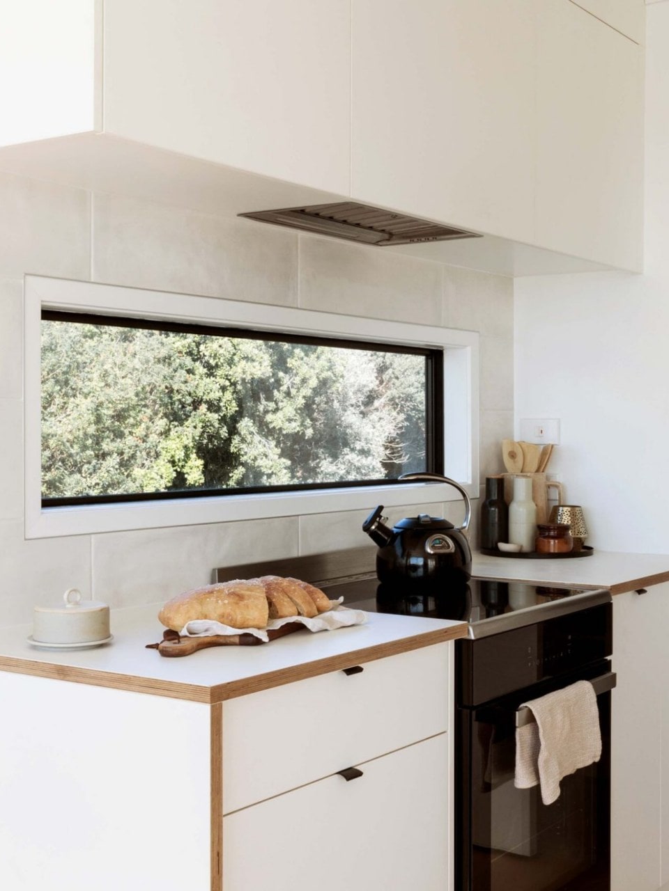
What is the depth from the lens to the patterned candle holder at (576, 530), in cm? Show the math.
Edge pixels: (564, 504), (576, 551)
Real size across the view ≈ 13.5 cm
Size in the image = √((576 - 564)² + (551 - 504)²) = 49 px
Focal length ≈ 1150 px
Depth = focal length × real size / size in the image = 1150 × 13.5 / 49 = 316.8 cm
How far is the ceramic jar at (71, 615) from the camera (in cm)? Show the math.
Edge pixels: (33, 618), (110, 618)
Real size across the view ≈ 11.8 cm
Size in the image = 110 - 33 = 77 px
Depth = focal length × real size / size in the image = 1150 × 11.8 / 77 = 176.2 cm
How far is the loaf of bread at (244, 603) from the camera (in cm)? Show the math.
Edge pixels: (158, 616), (328, 596)
Real size across the view ≈ 27.8 cm
Size in the image = √((328 - 158)² + (616 - 596)²) = 171 px
Depth = focal length × real size / size in the image = 1150 × 27.8 / 171 = 187.0 cm
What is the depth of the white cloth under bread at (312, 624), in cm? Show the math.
Edge pixels: (180, 636), (358, 610)
Real size across the view ≈ 30.0 cm
Size in the image = √((358 - 180)² + (636 - 610)²) = 180 px
Depth = focal length × real size / size in the image = 1150 × 30.0 / 180 = 191.7 cm
